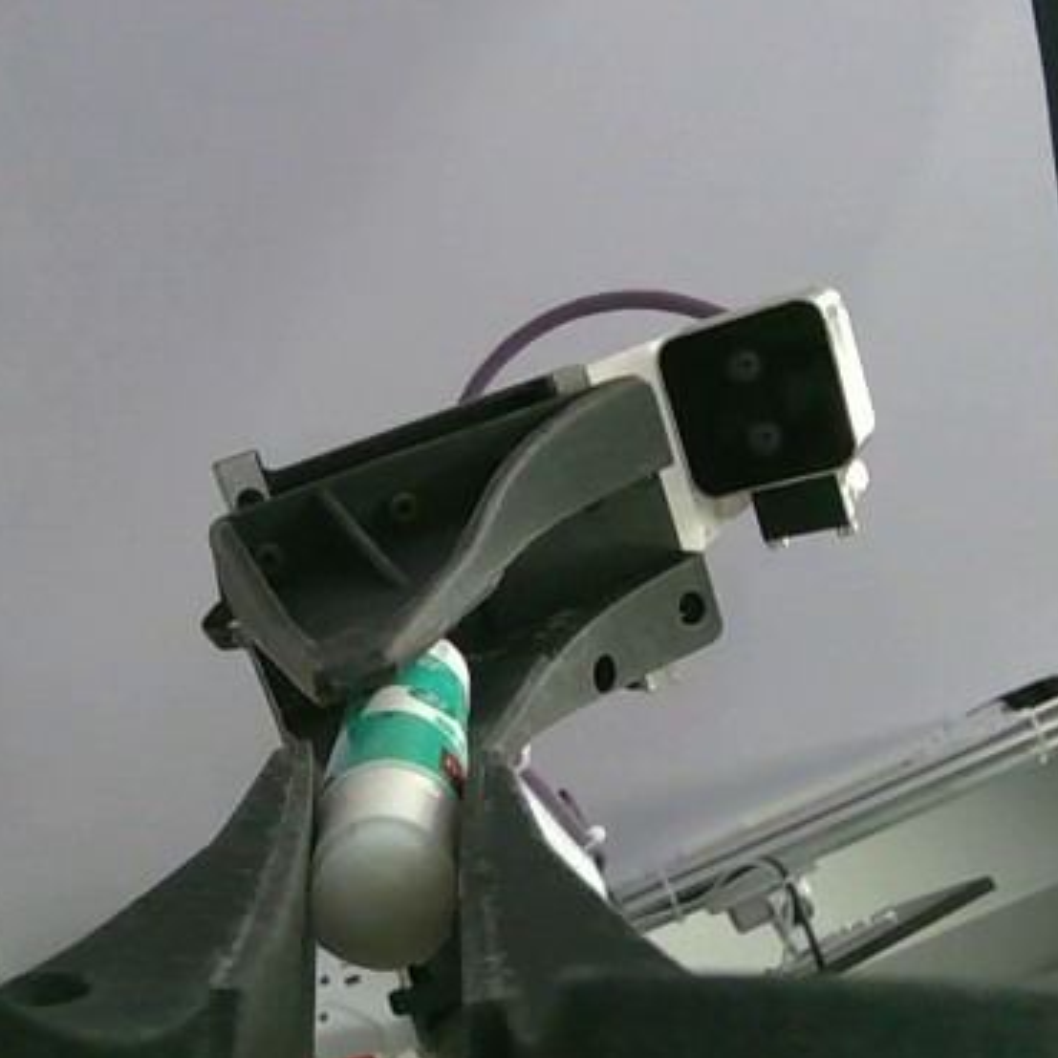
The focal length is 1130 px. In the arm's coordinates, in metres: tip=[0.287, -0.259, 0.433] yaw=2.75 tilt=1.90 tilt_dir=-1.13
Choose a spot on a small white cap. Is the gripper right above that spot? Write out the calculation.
Small white cap: at (385, 875)
Where the gripper would land: (397, 772)
Error right in the picture ≈ 0.007 m
Error up in the picture ≈ -0.028 m
Picture right, in the arm's axes = (cos(yaw), sin(yaw)) = (cos(2.75), sin(2.75)) = (-0.924, 0.382)
Picture up, in the arm's axes = (-sin(yaw), cos(yaw)) = (-0.382, -0.924)
Move = error right · picture right + error up · picture up = 0.007 · (-0.924, 0.382) + (-0.028) · (-0.382, -0.924) = (0.004, 0.029) m
New position = tip + move = (0.287, -0.259) + (0.004, 0.029) = (0.291, -0.230) m
Distance to move = √(0.004² + 0.029²) = 0.029 m
Lined up (within 0.02 m)? 0.029 ≥ 0.02, so no
